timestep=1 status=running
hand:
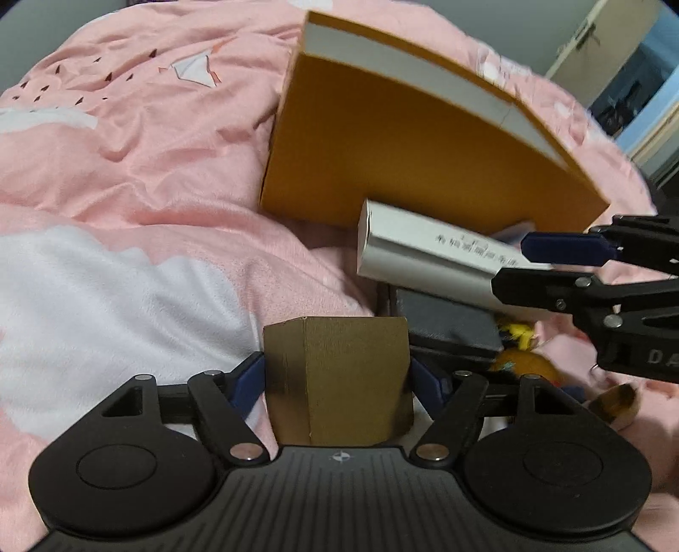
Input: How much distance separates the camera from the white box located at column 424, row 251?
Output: Approx. 6.8 in
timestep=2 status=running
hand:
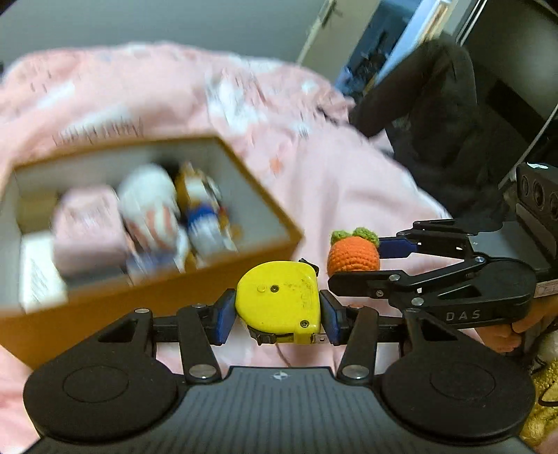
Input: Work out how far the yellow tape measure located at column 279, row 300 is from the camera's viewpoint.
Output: Approx. 5.3 in
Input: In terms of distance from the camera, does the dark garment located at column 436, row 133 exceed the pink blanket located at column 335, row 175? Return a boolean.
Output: True
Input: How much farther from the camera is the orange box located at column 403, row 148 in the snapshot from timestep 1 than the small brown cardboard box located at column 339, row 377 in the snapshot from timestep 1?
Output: Approx. 2.6 in
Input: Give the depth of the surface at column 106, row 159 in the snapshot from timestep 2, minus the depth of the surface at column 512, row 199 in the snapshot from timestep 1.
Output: 2.0 in
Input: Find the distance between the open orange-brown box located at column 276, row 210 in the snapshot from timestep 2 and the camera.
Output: Approx. 10.0 in
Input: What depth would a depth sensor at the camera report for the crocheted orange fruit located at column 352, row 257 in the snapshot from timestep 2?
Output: Approx. 7.0 in
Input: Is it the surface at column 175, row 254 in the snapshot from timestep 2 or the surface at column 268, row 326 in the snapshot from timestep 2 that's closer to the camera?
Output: The surface at column 268, row 326 in the snapshot from timestep 2
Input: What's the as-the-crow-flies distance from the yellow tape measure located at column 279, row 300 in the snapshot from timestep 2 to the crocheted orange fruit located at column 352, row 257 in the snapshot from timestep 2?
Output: Approx. 2.7 in
